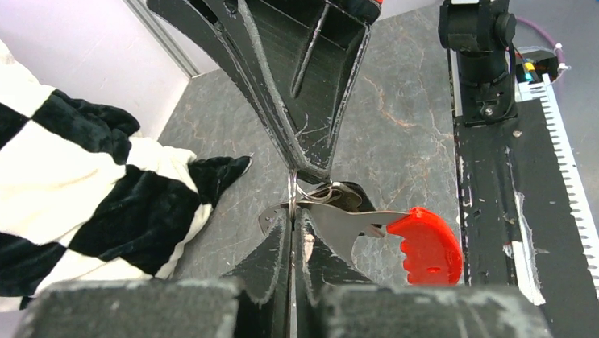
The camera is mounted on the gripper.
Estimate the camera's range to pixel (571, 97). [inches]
18.5 inches.
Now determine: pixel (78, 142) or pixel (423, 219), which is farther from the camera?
Pixel (78, 142).
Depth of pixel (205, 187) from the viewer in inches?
24.8 inches.
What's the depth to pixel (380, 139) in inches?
22.6 inches.
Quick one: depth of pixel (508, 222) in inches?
16.1 inches.
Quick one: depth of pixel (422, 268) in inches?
6.7 inches.
